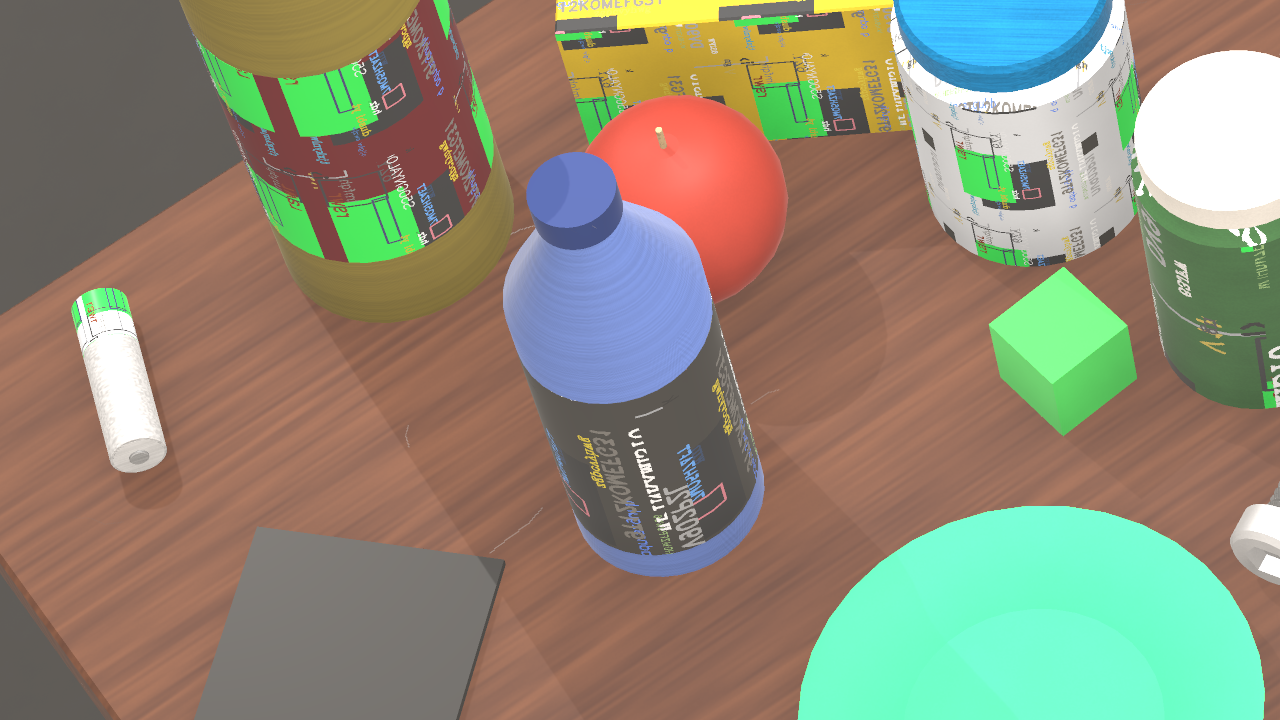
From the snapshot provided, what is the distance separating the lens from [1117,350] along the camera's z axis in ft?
6.514

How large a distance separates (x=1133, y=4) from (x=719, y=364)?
10.40 inches

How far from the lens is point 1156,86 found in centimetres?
191.8

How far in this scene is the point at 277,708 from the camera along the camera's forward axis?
1.991 meters

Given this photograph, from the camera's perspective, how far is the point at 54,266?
2.608 metres

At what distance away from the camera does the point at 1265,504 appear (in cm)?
193.6

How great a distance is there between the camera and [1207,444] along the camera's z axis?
6.521ft

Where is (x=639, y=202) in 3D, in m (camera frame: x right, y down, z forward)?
(0.000, -0.056, 2.004)

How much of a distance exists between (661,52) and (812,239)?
0.089m

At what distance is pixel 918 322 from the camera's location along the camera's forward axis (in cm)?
203.6

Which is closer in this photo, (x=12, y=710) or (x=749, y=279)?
(x=749, y=279)

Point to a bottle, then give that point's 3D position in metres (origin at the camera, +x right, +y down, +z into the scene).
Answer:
[630,375], at (-0.003, 0.005, 1.889)

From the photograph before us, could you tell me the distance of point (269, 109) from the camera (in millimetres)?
1968

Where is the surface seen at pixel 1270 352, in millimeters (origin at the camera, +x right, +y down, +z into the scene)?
(217, -3, 1955)

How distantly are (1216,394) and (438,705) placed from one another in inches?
11.53

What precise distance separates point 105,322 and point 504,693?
0.217 metres
